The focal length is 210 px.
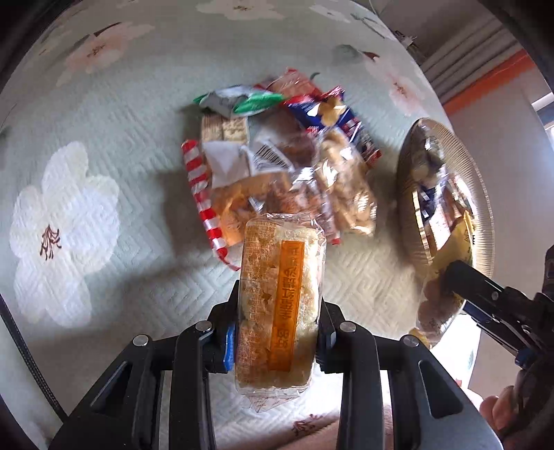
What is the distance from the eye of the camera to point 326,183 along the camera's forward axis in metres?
0.145

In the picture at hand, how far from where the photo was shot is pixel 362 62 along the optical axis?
305mm

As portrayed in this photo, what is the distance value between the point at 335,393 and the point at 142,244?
23.5 centimetres

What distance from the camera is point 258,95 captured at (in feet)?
0.556

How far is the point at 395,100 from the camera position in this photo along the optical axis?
0.987ft

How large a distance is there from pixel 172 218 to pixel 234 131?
0.305ft

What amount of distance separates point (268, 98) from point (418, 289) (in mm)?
285

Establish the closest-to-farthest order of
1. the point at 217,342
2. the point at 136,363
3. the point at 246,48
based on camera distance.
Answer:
the point at 136,363 → the point at 217,342 → the point at 246,48

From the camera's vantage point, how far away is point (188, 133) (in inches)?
7.08

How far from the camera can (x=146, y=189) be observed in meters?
0.159

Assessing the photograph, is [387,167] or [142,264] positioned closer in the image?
[142,264]

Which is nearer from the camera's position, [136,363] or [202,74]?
[136,363]

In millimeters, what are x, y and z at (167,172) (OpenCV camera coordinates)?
(-96, -53, 168)

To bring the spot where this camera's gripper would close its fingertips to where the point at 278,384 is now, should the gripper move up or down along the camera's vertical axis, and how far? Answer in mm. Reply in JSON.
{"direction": "down", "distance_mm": 32}

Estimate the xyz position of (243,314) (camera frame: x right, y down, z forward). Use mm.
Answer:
(-13, 34, 83)

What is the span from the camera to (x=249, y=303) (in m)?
0.083

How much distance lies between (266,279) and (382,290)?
0.587ft

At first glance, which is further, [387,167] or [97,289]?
[387,167]

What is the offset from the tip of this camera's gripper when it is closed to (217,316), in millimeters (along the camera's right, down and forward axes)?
(-24, 2, -46)

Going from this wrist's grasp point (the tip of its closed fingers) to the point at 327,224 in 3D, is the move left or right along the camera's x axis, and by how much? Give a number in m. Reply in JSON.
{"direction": "right", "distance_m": 0.039}

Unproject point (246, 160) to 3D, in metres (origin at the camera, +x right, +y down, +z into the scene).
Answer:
(-0.019, -0.048, 0.137)

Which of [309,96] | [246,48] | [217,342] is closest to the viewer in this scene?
[217,342]

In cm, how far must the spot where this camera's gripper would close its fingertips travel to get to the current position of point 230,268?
5.2

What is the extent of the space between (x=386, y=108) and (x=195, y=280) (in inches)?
14.76

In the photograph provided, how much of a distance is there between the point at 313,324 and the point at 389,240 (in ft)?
0.614

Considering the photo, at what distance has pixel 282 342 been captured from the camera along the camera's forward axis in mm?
78

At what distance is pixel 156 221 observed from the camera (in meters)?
0.158
